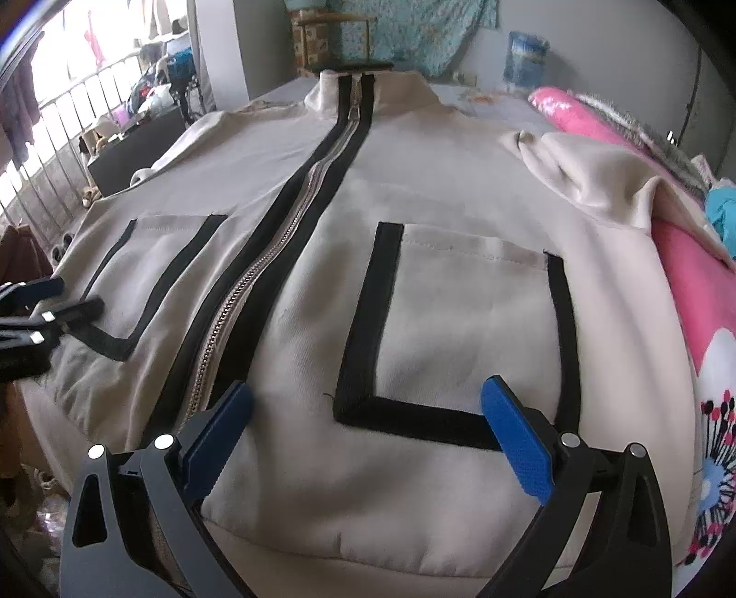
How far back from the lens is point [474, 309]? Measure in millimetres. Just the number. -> 134
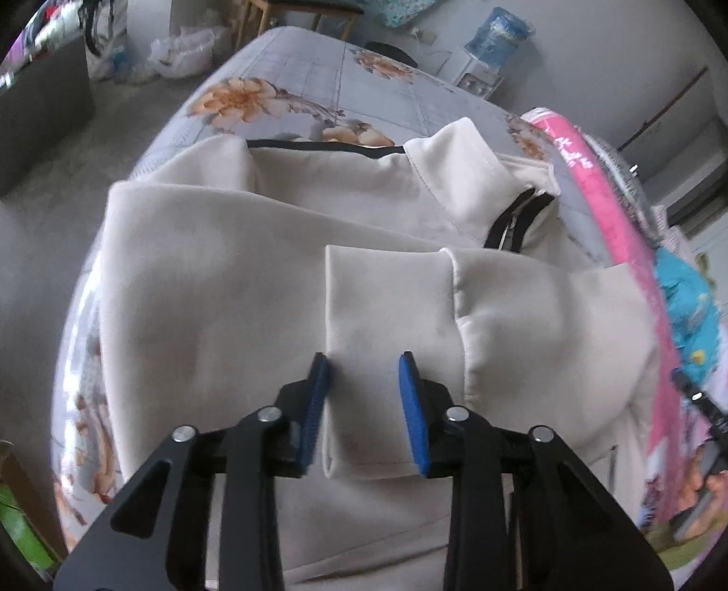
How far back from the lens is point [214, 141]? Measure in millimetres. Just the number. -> 129
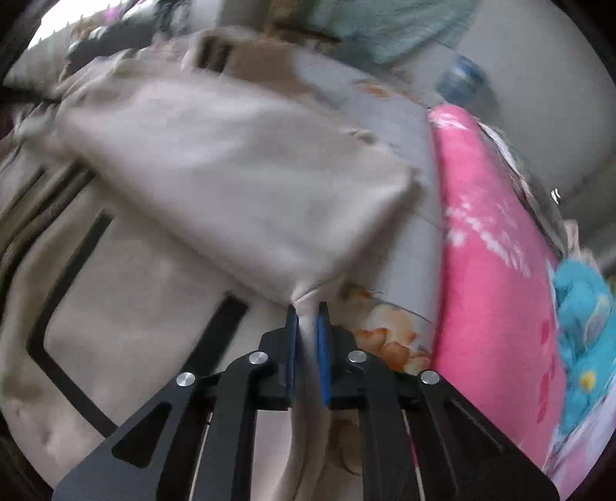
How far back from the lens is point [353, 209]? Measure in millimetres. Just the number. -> 157
